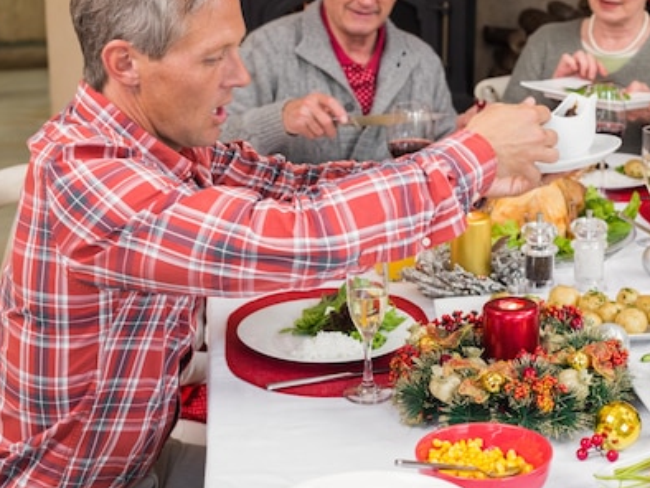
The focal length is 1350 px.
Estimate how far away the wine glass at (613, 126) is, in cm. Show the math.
Opposite edges: (598, 82), (605, 173)
Real size ≈ 18.0 cm
Size in the image = √((605 - 598)² + (173 - 82)²) = 91 px
Distance = focal length × real size / size in the image = 1350 × 18.0 / 91 = 267.0 cm
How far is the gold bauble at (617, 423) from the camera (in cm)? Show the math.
Opposite edges: (618, 400), (618, 451)
Real size ≈ 6.2 cm
Size in the image = 451 - 400 = 51 px
Distance = focal length × real size / size in the image = 1350 × 6.2 / 51 = 164.1 cm
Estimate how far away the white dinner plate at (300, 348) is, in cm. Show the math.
Opposite edges: (238, 323), (417, 323)
Real size ≈ 26.6 cm
Size in the image = 417 - 238 = 179 px
Distance = focal length × real size / size in the image = 1350 × 26.6 / 179 = 200.6 cm
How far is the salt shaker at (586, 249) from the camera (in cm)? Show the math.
Opposite edges: (588, 215), (588, 291)
Real size ≈ 12.3 cm
Size in the image = 291 - 215 = 76 px
Distance = focal length × real size / size in the image = 1350 × 12.3 / 76 = 218.5 cm
